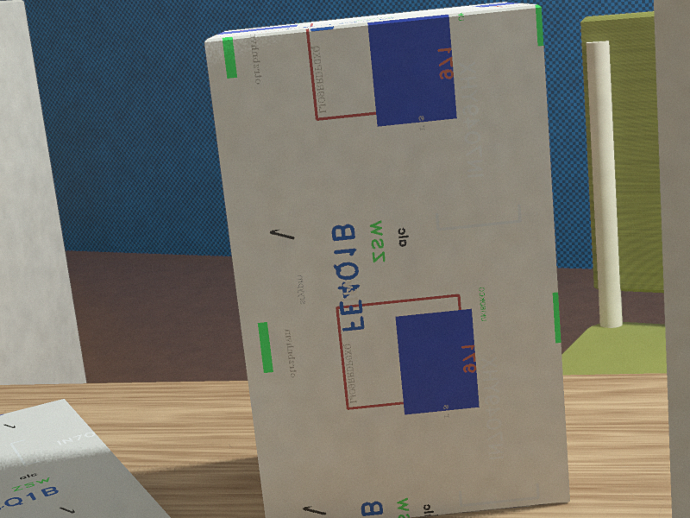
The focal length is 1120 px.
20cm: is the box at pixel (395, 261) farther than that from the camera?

yes

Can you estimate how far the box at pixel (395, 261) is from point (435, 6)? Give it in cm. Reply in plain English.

Best guess: 324cm.

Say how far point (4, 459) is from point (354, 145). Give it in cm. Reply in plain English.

19cm or so.

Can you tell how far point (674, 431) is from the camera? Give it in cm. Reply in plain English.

Somewhere near 20cm.

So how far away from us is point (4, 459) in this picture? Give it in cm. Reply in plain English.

It's roughly 43cm from the lens.

